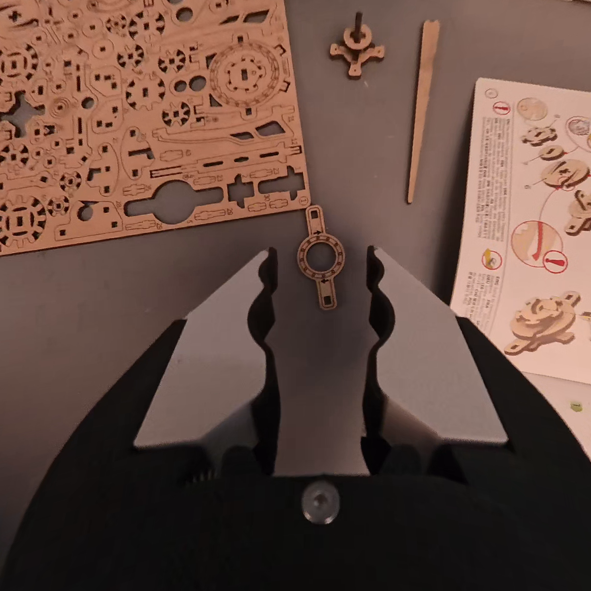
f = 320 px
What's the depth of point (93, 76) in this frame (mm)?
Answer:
192 millimeters
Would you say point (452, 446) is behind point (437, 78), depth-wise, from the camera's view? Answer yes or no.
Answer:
no
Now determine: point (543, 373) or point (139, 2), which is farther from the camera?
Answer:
point (139, 2)
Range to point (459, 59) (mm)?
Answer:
160 millimeters
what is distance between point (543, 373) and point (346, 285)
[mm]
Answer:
101 millimeters
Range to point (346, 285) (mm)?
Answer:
162 millimeters
